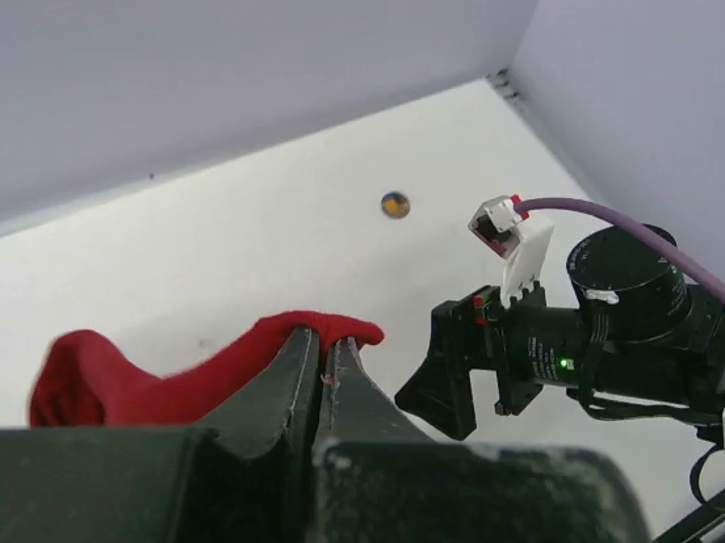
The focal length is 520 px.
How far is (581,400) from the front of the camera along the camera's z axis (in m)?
0.342

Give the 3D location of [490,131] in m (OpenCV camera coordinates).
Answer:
(0.211, -0.231, 0.864)

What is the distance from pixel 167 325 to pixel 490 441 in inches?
16.49

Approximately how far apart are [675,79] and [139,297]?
76.0 cm

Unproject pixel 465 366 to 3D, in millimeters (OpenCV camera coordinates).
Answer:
(74, 68, 373)

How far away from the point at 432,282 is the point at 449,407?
34.1cm

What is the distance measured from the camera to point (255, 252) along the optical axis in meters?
0.701

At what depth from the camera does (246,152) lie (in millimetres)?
788

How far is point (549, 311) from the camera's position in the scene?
1.205 ft

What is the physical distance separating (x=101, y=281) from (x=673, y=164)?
80.0 centimetres

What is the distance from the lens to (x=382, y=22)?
0.725 m

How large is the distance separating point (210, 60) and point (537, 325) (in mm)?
514

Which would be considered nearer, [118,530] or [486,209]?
[118,530]

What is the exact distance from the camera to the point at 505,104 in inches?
35.40

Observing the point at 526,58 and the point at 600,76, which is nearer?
the point at 600,76

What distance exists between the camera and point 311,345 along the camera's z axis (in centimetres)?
12.1

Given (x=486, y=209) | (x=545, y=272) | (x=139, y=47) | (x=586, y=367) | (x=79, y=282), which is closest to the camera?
(x=586, y=367)

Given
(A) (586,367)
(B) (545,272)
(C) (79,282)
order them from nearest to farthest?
(A) (586,367)
(C) (79,282)
(B) (545,272)

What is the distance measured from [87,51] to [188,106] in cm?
15.0

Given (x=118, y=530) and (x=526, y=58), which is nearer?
(x=118, y=530)

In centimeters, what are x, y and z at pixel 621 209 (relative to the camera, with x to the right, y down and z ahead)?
(41.9, -10.1, 84.9)

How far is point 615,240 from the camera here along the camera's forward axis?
30.0 cm

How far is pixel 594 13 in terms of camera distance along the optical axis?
0.774m
